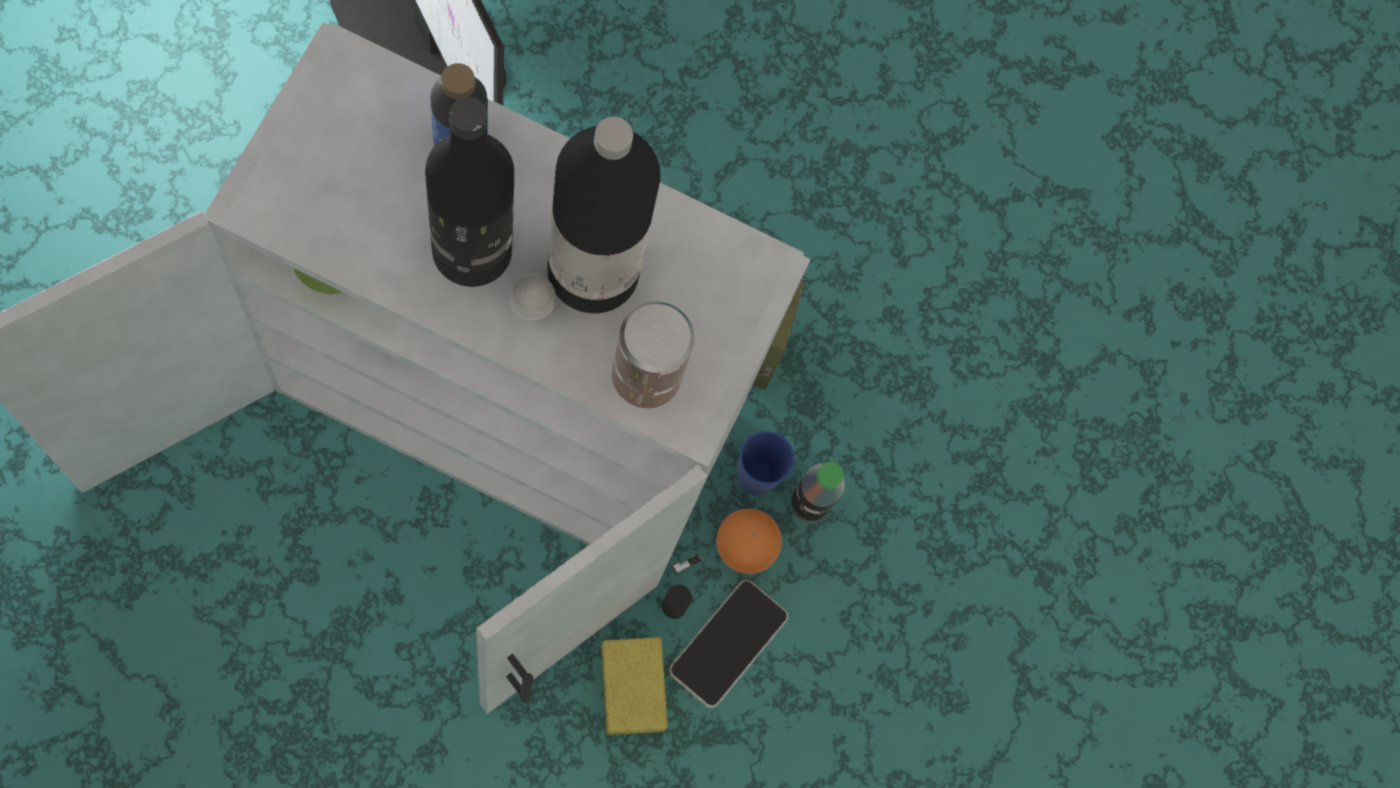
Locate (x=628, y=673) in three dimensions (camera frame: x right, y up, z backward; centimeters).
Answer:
(-8.4, -32.8, -219.2)

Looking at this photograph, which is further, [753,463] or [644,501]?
[753,463]

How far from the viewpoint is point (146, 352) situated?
6.379 feet

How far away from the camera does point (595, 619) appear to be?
2118 millimetres

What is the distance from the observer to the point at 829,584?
228.6 cm

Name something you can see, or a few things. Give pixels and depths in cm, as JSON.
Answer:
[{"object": "bottle", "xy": [601, 215], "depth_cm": 153.8}, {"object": "bolt", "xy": [685, 565], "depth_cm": 226.1}]

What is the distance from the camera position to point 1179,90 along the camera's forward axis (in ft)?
8.308

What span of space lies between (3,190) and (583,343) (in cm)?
96.2

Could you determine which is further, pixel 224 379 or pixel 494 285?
pixel 224 379

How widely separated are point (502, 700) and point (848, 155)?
839 mm

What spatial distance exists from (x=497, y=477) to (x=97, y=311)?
0.607 metres

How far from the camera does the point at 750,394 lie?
7.692 feet

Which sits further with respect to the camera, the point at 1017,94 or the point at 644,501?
the point at 1017,94

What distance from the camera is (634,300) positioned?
1773 millimetres

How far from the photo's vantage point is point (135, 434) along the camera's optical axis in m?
2.142

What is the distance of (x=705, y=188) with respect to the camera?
7.931ft

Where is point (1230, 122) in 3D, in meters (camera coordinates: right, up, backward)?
(0.718, 0.367, -2.527)

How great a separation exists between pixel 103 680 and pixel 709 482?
75.1cm
